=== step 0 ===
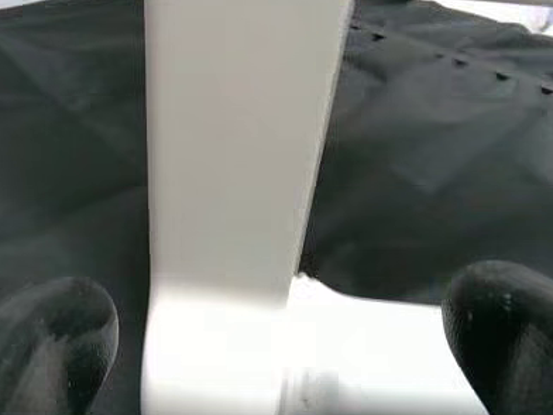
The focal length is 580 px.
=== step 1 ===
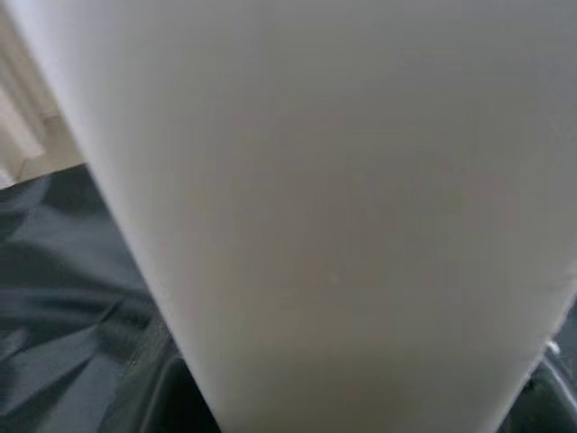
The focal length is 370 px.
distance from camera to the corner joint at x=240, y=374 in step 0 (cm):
14.8
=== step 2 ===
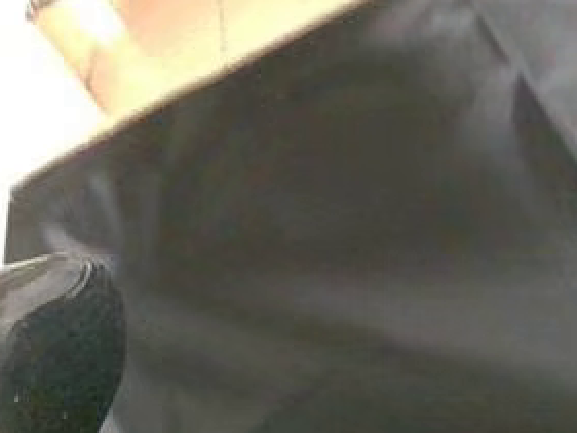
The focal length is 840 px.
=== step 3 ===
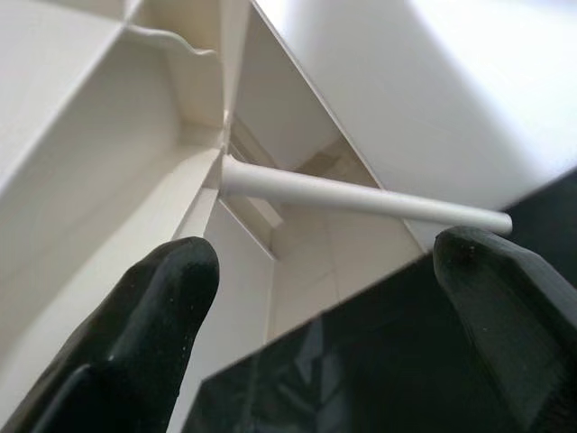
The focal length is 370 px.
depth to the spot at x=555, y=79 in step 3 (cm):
46.8
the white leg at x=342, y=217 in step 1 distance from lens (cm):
4.7
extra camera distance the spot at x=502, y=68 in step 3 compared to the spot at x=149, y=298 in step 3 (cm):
40.3
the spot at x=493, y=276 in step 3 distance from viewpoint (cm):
7.6
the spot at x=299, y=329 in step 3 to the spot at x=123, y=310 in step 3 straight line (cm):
61.6
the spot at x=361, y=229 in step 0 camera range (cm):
24.1
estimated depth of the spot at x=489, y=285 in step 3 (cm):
7.7
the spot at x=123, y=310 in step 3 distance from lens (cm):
6.3
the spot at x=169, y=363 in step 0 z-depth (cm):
14.4
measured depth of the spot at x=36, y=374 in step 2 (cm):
7.5
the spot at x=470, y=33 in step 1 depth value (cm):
3.8
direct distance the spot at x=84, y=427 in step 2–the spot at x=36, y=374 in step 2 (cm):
1.5
